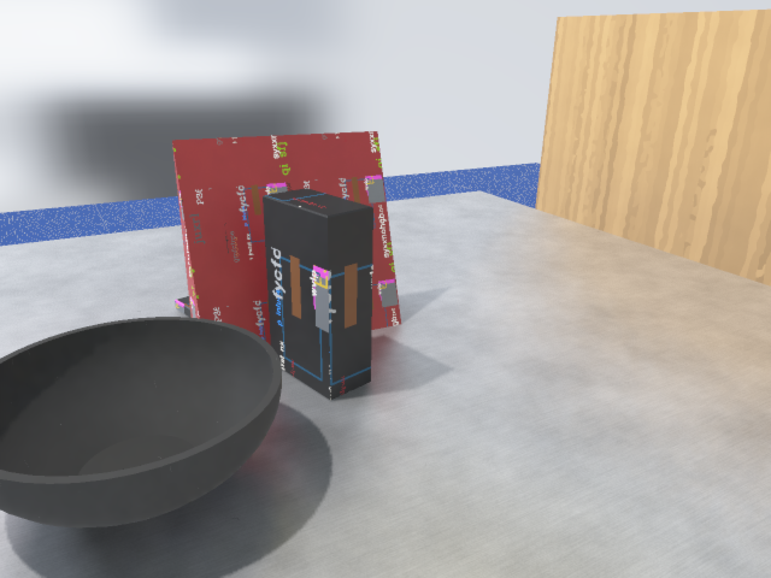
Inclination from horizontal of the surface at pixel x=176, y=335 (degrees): 80°
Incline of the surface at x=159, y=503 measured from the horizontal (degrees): 62°
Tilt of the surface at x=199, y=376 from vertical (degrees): 41°
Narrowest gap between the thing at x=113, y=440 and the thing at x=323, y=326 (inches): 1.5 inches
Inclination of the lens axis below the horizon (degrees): 22°
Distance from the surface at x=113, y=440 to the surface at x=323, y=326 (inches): 4.6 inches
